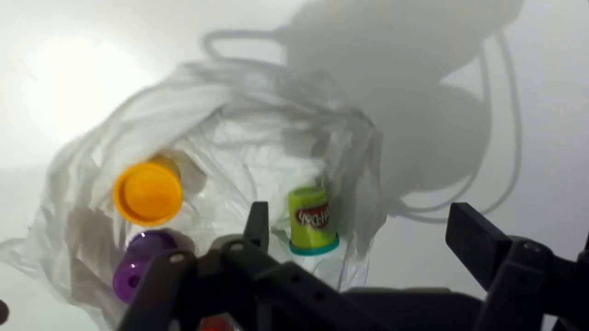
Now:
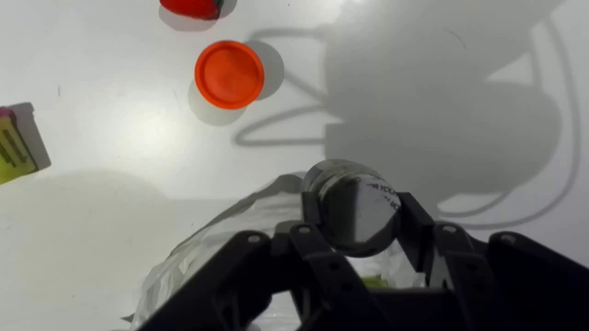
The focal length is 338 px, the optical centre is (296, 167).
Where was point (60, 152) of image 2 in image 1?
out of view
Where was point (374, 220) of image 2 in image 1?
moved
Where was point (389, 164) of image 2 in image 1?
[332, 57]
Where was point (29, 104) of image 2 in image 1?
out of view
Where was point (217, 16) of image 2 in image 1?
out of view
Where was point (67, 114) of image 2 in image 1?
out of view
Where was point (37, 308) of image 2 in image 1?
out of view
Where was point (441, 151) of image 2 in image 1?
[386, 47]
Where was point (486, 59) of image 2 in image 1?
out of view
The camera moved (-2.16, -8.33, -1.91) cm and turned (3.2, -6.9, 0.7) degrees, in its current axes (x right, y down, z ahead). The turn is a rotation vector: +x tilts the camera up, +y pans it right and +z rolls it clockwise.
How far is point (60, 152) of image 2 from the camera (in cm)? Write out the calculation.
Match in image 1: out of view, so can't triangulate
Estimated depth ≈ 29.9 cm
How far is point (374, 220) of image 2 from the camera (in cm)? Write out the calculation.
Match in image 1: it moved, so can't triangulate
Estimated depth ≈ 15.3 cm
